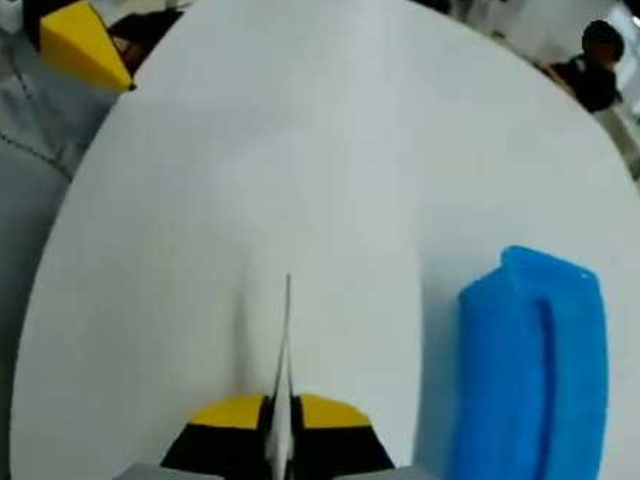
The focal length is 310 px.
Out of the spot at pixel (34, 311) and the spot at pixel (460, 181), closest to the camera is the spot at pixel (34, 311).
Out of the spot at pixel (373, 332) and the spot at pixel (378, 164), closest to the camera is the spot at pixel (373, 332).
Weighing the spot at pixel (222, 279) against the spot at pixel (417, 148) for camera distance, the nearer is the spot at pixel (222, 279).
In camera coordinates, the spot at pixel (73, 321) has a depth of 12.0 centimeters.
